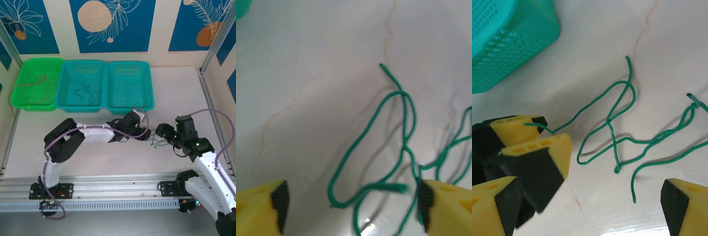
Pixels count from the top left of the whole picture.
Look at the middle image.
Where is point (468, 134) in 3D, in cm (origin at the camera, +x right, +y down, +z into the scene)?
(11.3, 1.6, 19.1)

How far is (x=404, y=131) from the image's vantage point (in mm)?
160

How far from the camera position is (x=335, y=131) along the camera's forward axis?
13.5cm

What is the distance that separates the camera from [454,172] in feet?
0.562

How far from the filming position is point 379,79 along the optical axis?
162 millimetres

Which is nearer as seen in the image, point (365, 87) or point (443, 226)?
point (443, 226)

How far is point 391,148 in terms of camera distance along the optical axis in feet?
0.494

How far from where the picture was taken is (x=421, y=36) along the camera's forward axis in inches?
7.80

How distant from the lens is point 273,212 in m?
0.079

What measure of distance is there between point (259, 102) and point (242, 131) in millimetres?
20

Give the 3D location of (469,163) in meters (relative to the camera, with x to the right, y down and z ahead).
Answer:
(0.108, 0.043, 0.182)

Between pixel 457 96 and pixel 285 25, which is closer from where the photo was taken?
pixel 285 25

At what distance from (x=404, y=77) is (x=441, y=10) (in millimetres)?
114

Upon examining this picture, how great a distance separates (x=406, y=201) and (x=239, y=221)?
11.9 cm

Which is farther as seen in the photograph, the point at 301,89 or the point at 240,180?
the point at 301,89

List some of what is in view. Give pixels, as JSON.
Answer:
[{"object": "green cables", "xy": [362, 142]}]

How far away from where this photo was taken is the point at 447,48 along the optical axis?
0.211 m

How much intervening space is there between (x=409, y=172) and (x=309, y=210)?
0.080 metres
